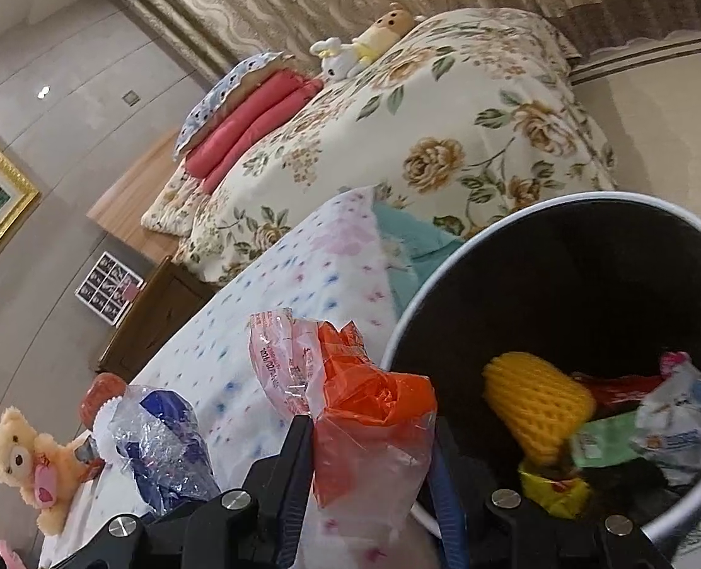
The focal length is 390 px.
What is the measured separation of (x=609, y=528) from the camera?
5.5 centimetres

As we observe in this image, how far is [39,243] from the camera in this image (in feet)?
4.46

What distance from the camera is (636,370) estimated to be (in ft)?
0.77

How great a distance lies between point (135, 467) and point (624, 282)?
307 mm

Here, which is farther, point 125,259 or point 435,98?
point 125,259

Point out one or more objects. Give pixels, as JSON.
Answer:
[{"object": "teddy bear", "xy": [31, 460]}, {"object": "yellow foam net", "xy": [534, 403]}]

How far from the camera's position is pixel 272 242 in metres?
1.22

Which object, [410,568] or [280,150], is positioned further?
[280,150]

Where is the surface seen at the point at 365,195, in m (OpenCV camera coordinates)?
(0.017, -0.103, 0.439)

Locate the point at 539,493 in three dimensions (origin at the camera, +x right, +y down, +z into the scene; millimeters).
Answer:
(115, 124, 190)

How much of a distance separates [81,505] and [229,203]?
3.318 feet

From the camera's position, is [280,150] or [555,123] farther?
[280,150]

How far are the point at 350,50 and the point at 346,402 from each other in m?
1.30

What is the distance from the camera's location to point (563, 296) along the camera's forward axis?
0.786 ft

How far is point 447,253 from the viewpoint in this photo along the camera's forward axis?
495 mm

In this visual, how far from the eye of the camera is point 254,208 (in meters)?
1.18

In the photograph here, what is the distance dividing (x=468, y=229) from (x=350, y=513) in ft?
2.87

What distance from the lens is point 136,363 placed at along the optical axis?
1.29 meters
